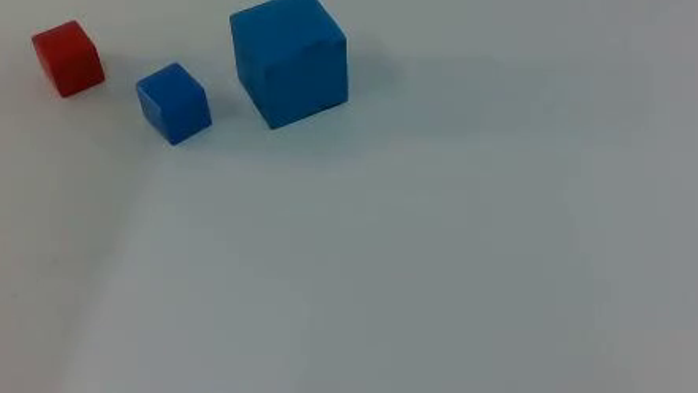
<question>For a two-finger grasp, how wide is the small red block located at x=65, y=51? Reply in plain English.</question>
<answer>roughly 0.031m</answer>
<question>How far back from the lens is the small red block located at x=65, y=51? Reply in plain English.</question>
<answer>It's about 0.560m away.</answer>
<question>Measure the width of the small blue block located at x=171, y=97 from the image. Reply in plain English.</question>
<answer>Something like 0.037m.</answer>
